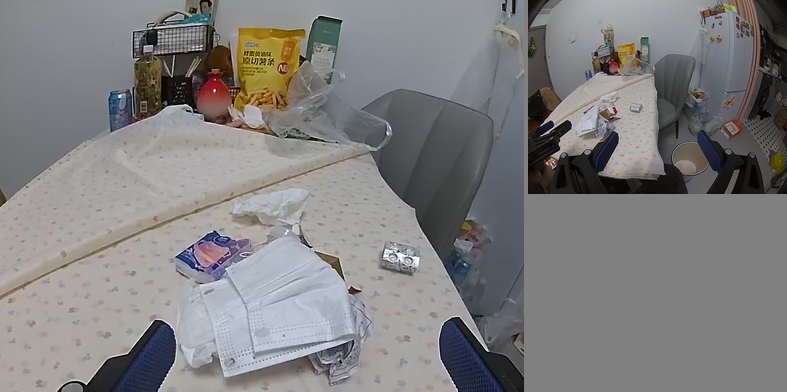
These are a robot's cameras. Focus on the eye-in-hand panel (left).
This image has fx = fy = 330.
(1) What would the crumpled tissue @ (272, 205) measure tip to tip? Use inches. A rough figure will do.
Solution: 4 in
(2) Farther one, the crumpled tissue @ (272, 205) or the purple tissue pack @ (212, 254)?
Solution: the crumpled tissue
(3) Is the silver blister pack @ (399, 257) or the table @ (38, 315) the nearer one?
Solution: the table
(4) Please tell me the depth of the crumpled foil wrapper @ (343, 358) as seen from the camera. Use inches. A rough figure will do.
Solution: 9 in
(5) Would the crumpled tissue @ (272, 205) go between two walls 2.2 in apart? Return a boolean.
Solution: true
